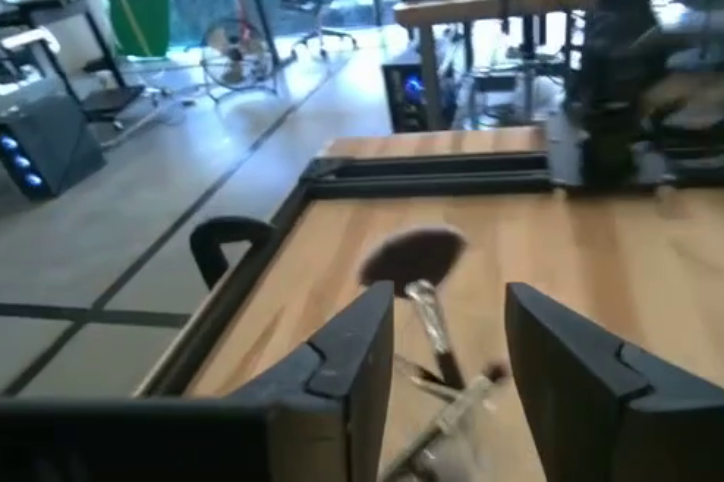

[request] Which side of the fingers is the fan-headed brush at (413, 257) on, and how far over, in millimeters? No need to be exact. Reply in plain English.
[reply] Around 8 mm to the left.
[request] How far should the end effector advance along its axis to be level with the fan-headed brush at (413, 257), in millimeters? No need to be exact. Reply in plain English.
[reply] 177 mm along the approach axis.
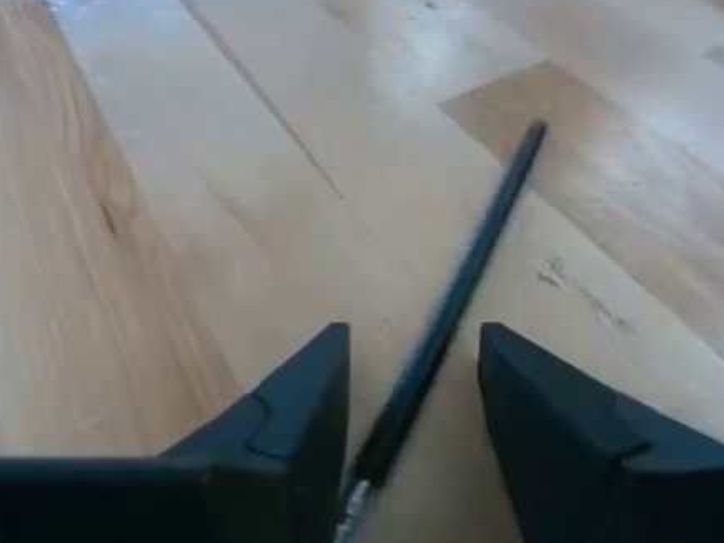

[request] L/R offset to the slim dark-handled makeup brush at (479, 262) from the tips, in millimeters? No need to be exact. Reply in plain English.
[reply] Looks like 16 mm to the right.
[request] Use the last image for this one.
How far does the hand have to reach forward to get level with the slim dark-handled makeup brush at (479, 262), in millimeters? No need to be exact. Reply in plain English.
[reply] Roughly 23 mm.
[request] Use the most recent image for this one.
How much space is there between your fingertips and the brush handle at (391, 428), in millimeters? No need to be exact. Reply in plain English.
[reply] I'd put it at 16 mm.
